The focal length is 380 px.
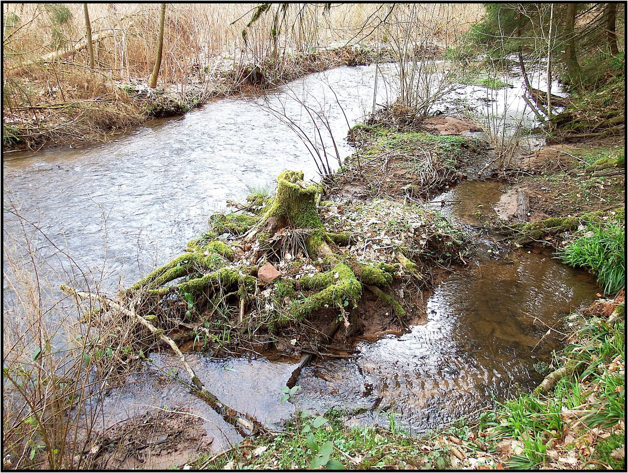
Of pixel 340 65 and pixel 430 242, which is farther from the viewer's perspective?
pixel 340 65

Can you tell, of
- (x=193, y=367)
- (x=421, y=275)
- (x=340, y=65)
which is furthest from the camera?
(x=340, y=65)

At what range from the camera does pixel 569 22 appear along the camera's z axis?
8531 mm

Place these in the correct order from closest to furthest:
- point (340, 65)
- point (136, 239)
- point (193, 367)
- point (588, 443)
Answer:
1. point (588, 443)
2. point (193, 367)
3. point (136, 239)
4. point (340, 65)

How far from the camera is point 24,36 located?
8.40 metres

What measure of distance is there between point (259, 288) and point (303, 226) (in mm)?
1044

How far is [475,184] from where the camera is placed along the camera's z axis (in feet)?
25.5

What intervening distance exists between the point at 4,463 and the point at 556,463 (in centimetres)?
357

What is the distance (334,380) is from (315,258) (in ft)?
5.20

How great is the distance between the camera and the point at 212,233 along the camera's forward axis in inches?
228

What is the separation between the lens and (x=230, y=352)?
4.10 metres

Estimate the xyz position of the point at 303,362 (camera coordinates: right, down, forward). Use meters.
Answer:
(-0.11, 1.30, 3.95)

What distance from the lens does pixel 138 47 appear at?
12398 mm

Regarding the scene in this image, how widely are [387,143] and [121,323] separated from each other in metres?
7.43

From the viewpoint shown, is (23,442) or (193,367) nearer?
(23,442)

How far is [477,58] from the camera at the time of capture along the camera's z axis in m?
10.4

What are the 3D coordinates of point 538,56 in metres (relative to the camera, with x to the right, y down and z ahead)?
(4.77, -3.82, 8.09)

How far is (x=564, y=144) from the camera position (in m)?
8.55

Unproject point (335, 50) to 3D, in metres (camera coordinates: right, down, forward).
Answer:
(1.03, -8.72, 17.86)

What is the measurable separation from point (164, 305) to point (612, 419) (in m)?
4.20

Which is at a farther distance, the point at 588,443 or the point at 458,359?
the point at 458,359

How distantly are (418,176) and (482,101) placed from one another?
6462 mm

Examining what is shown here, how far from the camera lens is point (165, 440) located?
3.18m
